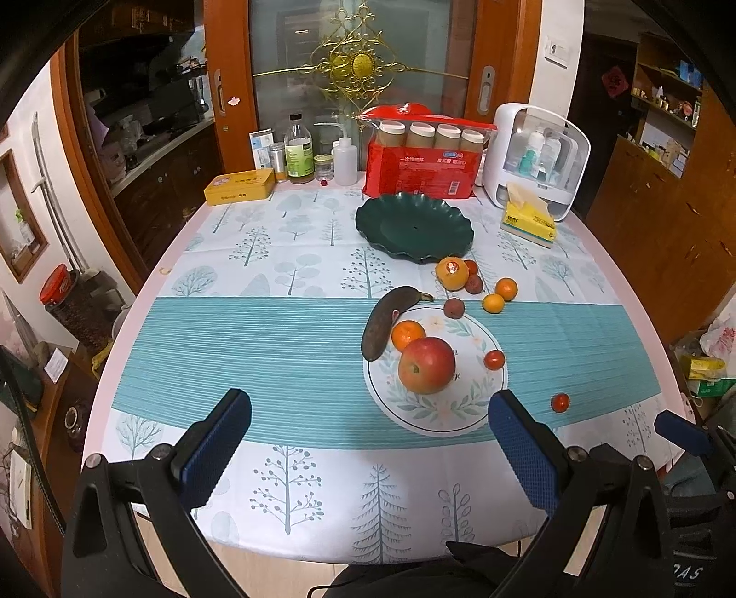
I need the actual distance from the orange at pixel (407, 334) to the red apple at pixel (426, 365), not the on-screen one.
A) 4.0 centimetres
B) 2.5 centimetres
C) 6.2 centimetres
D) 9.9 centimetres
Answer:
C)
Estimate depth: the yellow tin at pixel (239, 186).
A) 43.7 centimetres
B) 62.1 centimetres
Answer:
B)
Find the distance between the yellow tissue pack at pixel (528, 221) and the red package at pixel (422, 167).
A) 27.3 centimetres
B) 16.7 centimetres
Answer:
A)
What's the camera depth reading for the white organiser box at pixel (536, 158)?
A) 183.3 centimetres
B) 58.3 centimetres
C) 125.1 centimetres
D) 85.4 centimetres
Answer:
B)
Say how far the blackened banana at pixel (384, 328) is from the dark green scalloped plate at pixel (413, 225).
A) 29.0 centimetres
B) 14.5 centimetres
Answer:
A)
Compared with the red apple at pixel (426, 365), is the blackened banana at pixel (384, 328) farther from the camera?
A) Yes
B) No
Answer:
A)
